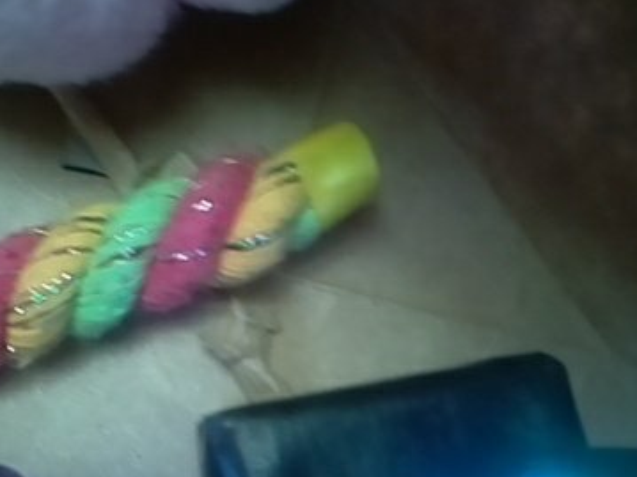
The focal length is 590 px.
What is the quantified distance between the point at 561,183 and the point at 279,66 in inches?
2.14

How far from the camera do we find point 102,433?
0.273 feet

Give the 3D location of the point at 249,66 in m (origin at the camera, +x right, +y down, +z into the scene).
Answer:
(-0.012, -0.031, 0.106)

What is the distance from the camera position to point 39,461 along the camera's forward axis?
0.263 ft

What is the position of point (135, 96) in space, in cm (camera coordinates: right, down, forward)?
(-3.1, -2.5, 10.1)

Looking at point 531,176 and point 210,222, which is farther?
point 531,176

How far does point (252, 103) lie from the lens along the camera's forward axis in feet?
0.34

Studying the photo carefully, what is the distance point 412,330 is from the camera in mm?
98

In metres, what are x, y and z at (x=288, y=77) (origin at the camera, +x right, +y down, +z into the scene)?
(-0.005, -0.029, 0.107)

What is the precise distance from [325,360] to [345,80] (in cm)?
5.0

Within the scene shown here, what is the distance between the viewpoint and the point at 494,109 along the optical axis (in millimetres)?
111

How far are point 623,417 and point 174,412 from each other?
0.08 meters

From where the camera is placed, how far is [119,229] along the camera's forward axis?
79mm

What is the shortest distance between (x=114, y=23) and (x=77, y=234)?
0.03 metres

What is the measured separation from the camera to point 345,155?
0.292 feet

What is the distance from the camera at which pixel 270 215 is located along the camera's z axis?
0.08 meters

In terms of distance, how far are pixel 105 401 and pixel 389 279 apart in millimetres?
50

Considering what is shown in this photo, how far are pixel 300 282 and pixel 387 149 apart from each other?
1.15 inches

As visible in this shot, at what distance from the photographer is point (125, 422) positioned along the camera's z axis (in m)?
0.08
